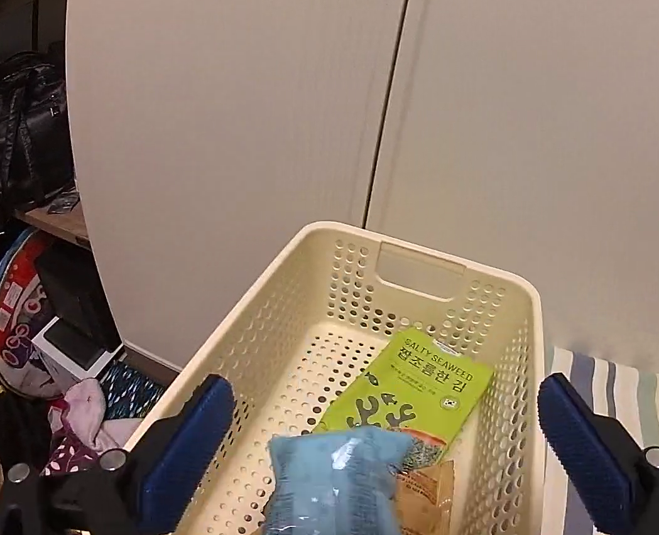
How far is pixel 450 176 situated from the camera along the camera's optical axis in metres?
0.325

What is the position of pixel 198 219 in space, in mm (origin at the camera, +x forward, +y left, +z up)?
(455, 161, 58)

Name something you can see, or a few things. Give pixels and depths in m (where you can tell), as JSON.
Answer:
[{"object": "brown packet", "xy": [430, 507]}, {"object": "green seaweed packet", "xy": [418, 387], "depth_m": 0.296}, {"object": "light blue snack packet", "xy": [332, 525]}, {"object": "cream perforated basket", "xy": [272, 350], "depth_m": 0.305}]

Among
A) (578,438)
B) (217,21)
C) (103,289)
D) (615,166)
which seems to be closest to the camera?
(578,438)

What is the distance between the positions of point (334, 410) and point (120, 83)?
432mm

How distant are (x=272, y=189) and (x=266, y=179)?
1.2 centimetres

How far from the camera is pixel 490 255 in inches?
13.87

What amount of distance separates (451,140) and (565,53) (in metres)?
0.127

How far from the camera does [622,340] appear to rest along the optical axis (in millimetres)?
343

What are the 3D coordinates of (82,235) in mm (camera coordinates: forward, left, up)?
(607, 458, 59)

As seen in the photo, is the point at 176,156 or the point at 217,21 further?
the point at 176,156

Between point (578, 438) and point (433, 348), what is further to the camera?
point (433, 348)

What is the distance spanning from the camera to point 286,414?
1.026 feet

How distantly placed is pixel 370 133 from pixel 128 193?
1.135 ft

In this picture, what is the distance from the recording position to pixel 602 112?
0.791ft

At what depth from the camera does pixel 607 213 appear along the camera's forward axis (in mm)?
284

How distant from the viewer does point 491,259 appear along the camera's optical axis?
13.92 inches

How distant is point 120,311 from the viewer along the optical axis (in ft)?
2.130
